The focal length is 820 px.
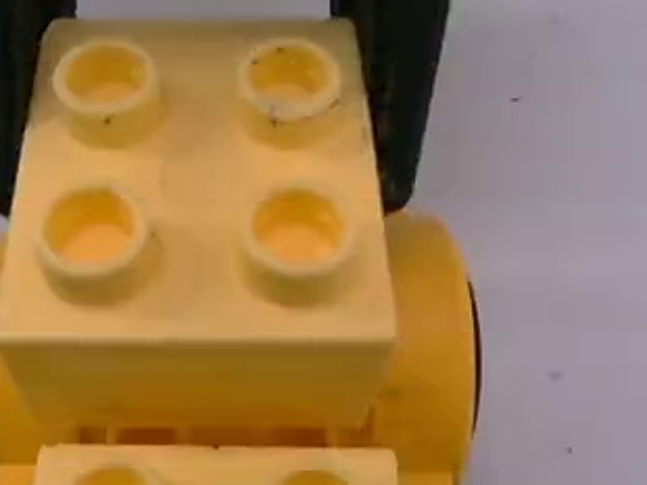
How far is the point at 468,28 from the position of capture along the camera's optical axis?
0.561 ft

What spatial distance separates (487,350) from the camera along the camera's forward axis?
12.4 cm

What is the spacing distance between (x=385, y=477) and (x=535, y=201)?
85mm

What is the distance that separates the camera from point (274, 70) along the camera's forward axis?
7.5 cm

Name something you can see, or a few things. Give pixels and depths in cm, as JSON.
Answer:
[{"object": "raised yellow block", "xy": [197, 182], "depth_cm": 6.9}]

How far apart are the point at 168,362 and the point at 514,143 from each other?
4.00 inches

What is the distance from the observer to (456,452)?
0.296 ft

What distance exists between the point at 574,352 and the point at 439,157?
4.2cm

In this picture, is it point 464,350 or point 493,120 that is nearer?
point 464,350

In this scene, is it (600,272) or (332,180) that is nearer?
(332,180)

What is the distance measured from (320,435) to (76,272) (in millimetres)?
30

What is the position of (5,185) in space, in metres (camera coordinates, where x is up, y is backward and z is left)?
(0.005, -0.075, 0.030)

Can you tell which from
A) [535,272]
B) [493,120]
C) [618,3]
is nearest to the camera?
[535,272]

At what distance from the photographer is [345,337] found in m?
0.06

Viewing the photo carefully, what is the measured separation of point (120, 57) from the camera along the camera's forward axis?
73 millimetres

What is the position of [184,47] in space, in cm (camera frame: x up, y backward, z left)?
(1.8, -7.7, 1.3)

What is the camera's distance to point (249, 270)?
2.53 inches

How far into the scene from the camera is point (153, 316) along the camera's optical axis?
0.06 m
